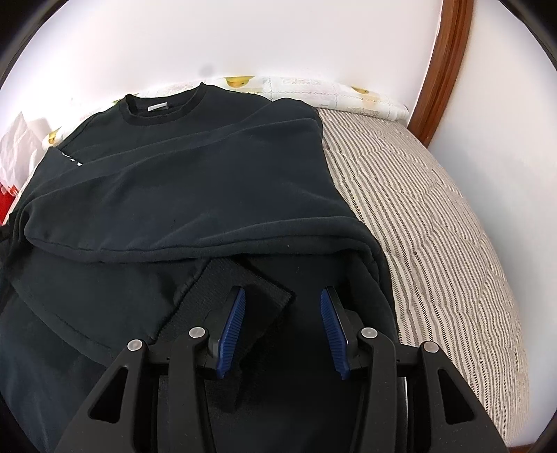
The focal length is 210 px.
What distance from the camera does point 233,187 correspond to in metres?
0.17

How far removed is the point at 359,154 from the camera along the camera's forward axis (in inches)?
10.81

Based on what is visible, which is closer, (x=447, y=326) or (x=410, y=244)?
(x=447, y=326)

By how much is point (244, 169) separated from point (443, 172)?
0.34 metres

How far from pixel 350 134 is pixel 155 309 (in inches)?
13.57

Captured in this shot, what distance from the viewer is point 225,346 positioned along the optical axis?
0.236 feet

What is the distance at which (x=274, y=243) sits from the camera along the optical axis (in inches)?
5.11

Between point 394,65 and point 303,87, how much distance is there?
24.0 cm

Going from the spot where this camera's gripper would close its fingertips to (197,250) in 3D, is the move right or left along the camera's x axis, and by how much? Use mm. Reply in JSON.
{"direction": "left", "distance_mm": 54}

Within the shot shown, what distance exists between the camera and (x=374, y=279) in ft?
0.42

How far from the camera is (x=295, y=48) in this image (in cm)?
31.1

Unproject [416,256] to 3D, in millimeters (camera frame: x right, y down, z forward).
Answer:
(123, 21, 168)

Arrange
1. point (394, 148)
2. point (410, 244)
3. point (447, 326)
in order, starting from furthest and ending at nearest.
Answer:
point (394, 148), point (410, 244), point (447, 326)

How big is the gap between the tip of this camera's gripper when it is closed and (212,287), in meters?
0.04

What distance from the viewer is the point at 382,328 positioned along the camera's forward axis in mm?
104

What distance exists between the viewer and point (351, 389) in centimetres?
9.6

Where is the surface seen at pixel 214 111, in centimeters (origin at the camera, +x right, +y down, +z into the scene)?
(-10.1, -18.6, 27.9)

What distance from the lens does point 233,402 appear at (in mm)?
88

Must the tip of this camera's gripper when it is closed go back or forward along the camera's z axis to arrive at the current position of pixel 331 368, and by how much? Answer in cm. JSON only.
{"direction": "back", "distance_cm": 2.5}

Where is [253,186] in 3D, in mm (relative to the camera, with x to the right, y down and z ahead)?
(-22, -37, 167)

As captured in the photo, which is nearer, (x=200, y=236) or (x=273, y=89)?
(x=200, y=236)

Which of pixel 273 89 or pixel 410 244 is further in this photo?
pixel 273 89

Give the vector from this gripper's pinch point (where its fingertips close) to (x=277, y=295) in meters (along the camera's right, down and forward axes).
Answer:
(-0.004, 0.001, -0.003)

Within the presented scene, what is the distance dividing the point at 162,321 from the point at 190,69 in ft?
1.48

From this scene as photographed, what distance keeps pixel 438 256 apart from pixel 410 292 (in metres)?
0.06

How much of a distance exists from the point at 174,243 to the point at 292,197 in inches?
3.55

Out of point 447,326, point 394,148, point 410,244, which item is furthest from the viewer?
point 394,148
